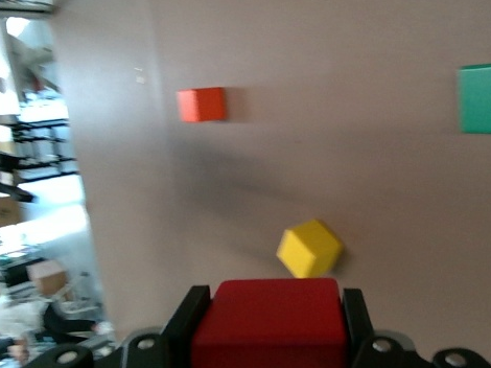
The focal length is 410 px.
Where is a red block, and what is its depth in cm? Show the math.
Pixel: (269, 344)
Endpoints: (192, 344), (347, 344)
Apparent size = 347 - 192 = 155 px
Real size ≈ 4.8 cm
Depth = focal length · real size / apparent size = 410 · 4.8 / 155 = 12.7 cm
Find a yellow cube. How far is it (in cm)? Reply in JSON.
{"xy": [310, 249], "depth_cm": 46.7}
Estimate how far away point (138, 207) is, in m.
1.017
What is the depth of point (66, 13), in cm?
116.3
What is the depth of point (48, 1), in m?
1.268
